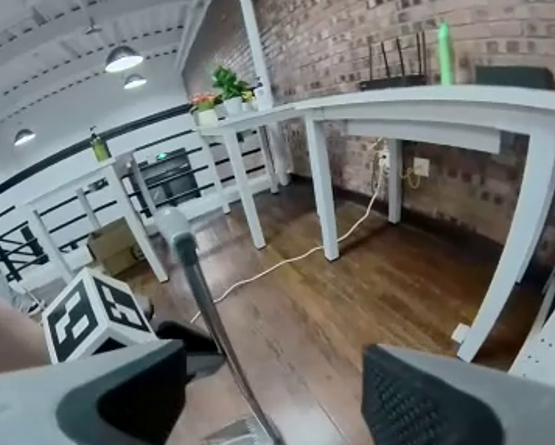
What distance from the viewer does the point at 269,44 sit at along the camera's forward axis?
1.75 meters

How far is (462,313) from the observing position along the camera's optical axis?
2.320 ft

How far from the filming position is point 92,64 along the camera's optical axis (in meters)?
3.53

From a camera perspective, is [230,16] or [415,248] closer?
[415,248]

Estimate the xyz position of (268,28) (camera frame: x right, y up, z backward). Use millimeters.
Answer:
(-75, 1654, -1674)

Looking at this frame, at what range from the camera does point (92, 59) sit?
3.47 meters

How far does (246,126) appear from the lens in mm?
1110

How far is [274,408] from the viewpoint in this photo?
597mm

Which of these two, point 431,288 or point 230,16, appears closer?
point 431,288

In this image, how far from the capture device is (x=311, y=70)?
149.2cm

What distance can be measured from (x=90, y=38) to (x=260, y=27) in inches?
140.83

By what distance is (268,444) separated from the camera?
504 mm

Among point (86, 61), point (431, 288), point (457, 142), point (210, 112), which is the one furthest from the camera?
point (86, 61)

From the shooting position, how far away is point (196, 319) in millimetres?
979

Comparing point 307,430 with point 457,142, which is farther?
point 307,430

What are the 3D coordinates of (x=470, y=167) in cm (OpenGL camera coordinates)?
(84.4, 24.4, -84.8)

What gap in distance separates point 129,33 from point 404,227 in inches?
211.39

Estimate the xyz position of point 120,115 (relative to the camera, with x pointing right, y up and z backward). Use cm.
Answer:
(-395.8, 271.2, -498.3)

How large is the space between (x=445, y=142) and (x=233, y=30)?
273.9 centimetres

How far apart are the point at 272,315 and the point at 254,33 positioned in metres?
2.08

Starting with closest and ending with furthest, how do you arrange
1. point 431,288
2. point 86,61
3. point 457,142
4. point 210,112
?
1. point 457,142
2. point 431,288
3. point 210,112
4. point 86,61

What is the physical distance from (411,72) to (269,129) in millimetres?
1430

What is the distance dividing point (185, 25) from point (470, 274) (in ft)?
15.88
